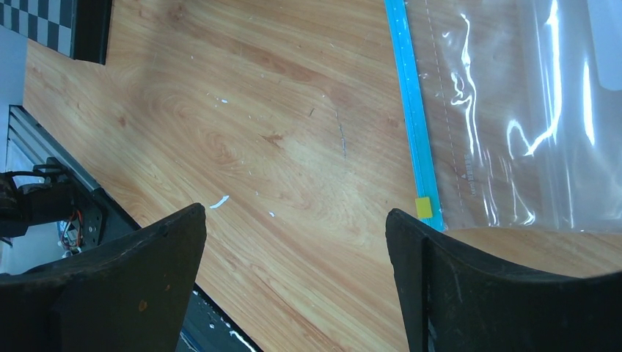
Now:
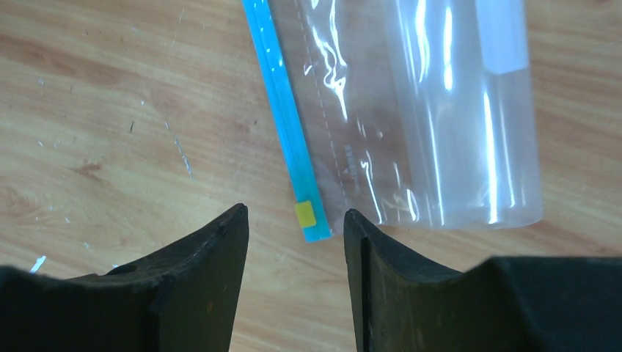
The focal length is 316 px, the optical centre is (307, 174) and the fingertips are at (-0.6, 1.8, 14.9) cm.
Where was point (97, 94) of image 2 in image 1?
[294, 87]
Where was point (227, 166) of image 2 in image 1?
[374, 151]
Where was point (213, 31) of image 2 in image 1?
[387, 49]
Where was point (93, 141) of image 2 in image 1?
[283, 119]
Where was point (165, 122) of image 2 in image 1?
[335, 111]
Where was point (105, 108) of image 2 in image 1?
[297, 97]
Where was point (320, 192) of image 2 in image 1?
[438, 191]
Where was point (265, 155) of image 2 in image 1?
[406, 146]
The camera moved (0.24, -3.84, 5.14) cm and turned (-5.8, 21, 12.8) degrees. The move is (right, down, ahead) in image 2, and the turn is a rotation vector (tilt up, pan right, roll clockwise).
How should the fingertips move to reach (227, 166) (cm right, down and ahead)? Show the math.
In image 1: (374, 151)
Lens distortion: small
With the camera's turn undone = (374, 151) rotated by (5.8, -21, -12.8) degrees = (247, 117)
Shift in y = 117 - 166 = -49 px
Pixels from centre = 117 - 174 = -57 px
Depth = (focal length * move down - pixels from centre * move ahead) / shift = (316 * (-3.84) - (-57) * 5.14) / (-49) = (-1213.44 - (-292.98)) / (-49) = -920.46 / (-49) = 18.8 cm
Right of the camera = (x - centre x) * depth / focal length = (227 - 307) * 18.8 / 316 = -4.8 cm
Down from the camera = (y - centre y) * depth / focal length = (166 - 174) * 18.8 / 316 = -0.5 cm
Offset = (right, down, depth) - fingertips = (-4.8, -0.5, 18.8) - (-0.6, 1.8, 14.9) = (-4.2, -2.3, 3.9) cm
Would closing now pinch that exact spot? no
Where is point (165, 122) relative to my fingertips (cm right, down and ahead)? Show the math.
In image 1: (335, 111)
Lens distortion: small
With the camera's turn undone = (335, 111) rotated by (5.8, -21, -12.8) degrees = (197, 82)
Shift in y = 82 - 122 = -40 px
Pixels from centre = 82 - 174 = -92 px
Depth = (focal length * move down - pixels from centre * move ahead) / shift = (316 * (-3.84) - (-92) * 5.14) / (-40) = (-1213.44 - (-472.88)) / (-40) = -740.56 / (-40) = 18.5 cm
Right of the camera: about -8.4 cm
Down from the camera: about -3.1 cm
Offset = (right, down, depth) - fingertips = (-8.4, -3.1, 18.5) - (-0.6, 1.8, 14.9) = (-7.8, -4.9, 3.6) cm
Would closing now pinch that exact spot? no
